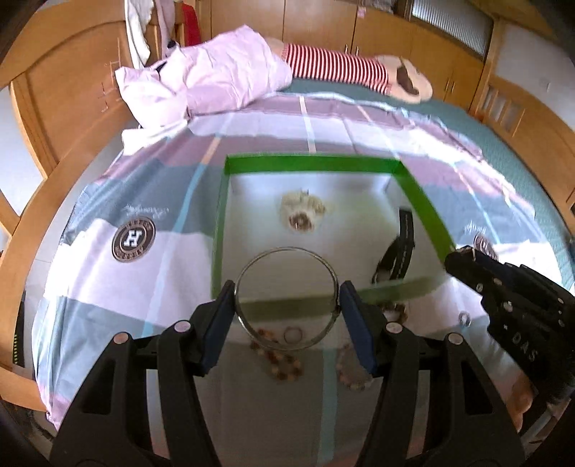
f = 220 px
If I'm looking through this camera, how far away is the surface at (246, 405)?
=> Approx. 16.8 centimetres
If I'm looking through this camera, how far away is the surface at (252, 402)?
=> Approx. 17.0 centimetres
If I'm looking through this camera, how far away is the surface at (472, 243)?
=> Approx. 31.3 centimetres
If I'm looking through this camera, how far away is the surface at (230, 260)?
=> Approx. 27.0 centimetres
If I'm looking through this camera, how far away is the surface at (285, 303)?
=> Approx. 18.2 centimetres
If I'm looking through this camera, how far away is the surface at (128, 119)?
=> Approx. 45.2 centimetres
